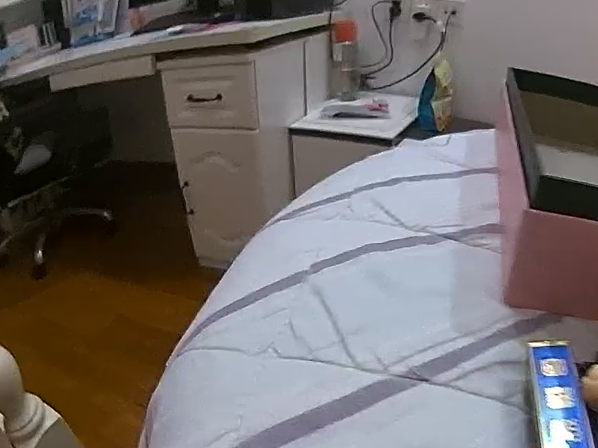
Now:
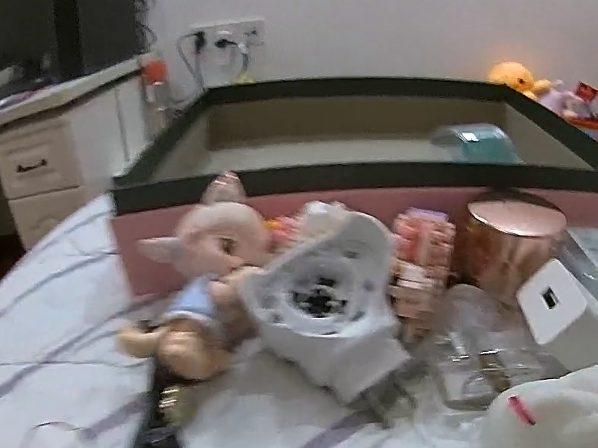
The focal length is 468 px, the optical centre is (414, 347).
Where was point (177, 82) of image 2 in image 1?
[366, 45]
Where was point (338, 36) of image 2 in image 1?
[540, 35]
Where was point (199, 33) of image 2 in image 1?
[395, 2]
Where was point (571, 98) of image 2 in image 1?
out of view
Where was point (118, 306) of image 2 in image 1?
[499, 318]
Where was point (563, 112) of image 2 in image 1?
out of view
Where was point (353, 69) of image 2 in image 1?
[551, 71]
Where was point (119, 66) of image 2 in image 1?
[311, 17]
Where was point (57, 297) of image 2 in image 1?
[392, 280]
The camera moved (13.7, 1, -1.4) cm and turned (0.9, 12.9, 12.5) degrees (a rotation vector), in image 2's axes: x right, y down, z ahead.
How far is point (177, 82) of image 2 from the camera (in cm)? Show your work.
Match in image 1: (366, 45)
Lens distortion: too large to triangulate
Depth: about 118.8 cm
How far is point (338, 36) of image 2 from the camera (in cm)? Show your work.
Match in image 1: (540, 35)
Lens distortion: too large to triangulate
Depth: about 116.7 cm
